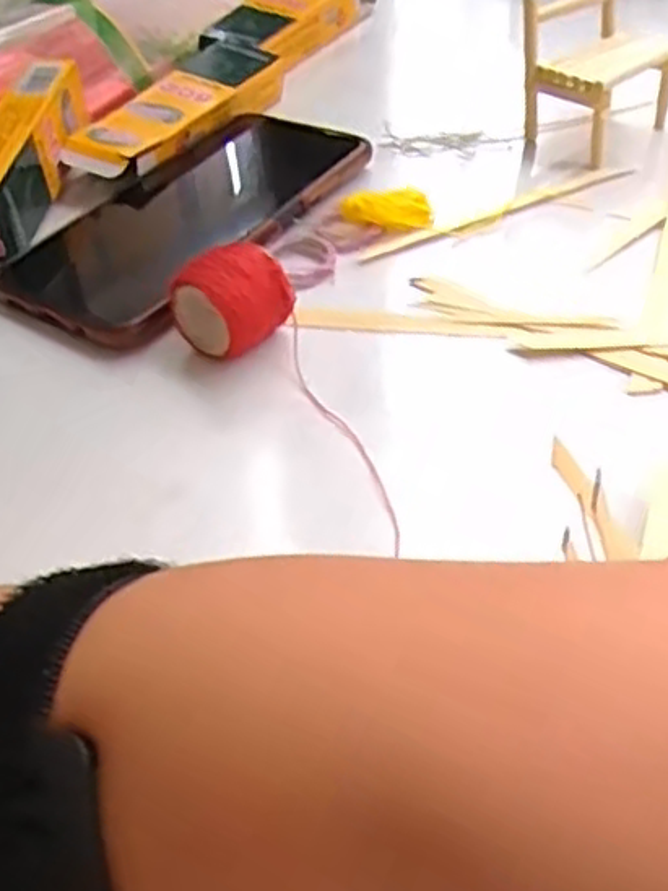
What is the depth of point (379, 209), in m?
0.381
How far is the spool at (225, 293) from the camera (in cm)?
33.0
